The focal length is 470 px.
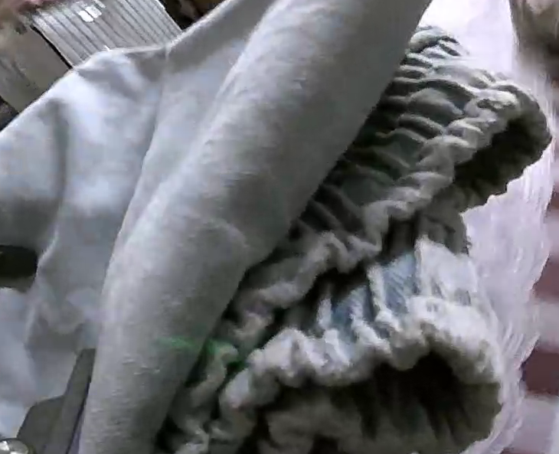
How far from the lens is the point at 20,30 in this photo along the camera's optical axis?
2.793ft

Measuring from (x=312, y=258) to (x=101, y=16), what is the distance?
1.110m

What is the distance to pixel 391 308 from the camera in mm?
78

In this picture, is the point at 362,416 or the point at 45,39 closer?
the point at 362,416

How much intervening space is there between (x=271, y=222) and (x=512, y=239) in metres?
0.184

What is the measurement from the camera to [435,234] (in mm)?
90

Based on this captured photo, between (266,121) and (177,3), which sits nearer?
(266,121)

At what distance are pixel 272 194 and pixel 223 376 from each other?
0.034 meters

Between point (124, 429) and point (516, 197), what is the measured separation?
0.777 feet

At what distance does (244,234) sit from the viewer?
0.086 meters

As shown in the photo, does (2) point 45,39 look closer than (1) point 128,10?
Yes

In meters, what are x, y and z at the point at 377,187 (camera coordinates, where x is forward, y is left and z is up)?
(0.094, -0.020, 0.008)

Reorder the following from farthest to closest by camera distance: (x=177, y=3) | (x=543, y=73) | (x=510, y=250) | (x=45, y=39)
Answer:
(x=177, y=3)
(x=45, y=39)
(x=543, y=73)
(x=510, y=250)

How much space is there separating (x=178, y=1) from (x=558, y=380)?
1330mm

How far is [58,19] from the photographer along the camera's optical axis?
880 millimetres

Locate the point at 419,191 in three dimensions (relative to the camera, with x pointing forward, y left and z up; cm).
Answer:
(8.9, -2.8, 0.7)

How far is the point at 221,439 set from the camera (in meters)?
0.079

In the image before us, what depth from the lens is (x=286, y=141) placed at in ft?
0.281

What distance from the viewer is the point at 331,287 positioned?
0.088m

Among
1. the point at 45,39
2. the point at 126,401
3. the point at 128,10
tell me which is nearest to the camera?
the point at 126,401

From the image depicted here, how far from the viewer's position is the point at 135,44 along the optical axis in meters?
1.070

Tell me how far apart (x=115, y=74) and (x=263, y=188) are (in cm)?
14.0

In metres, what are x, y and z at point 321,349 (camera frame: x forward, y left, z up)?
(0.077, -0.008, -0.020)
